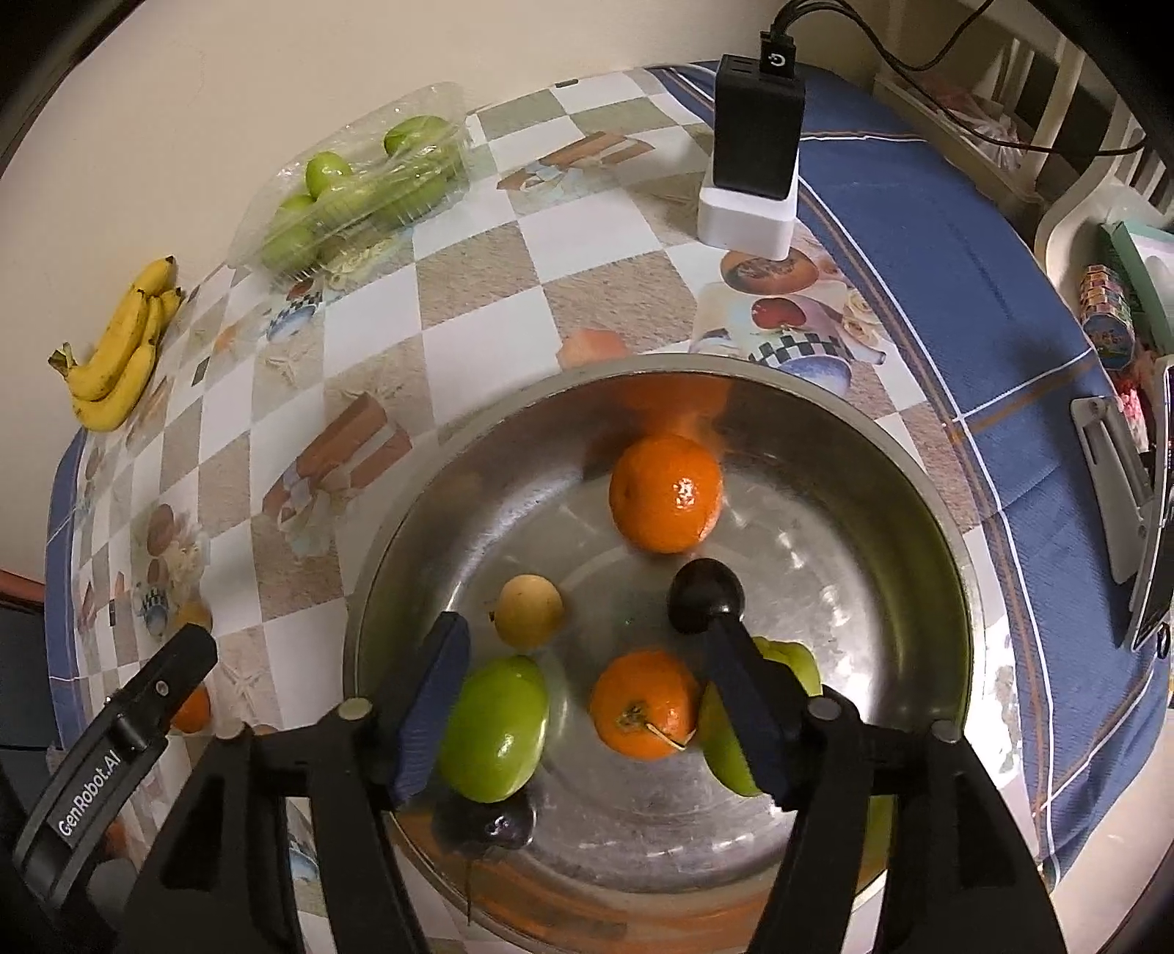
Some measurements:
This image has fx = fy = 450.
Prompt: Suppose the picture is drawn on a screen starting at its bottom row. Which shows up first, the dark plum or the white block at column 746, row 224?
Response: the dark plum

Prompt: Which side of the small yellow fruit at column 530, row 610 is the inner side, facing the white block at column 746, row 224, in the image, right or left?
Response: right

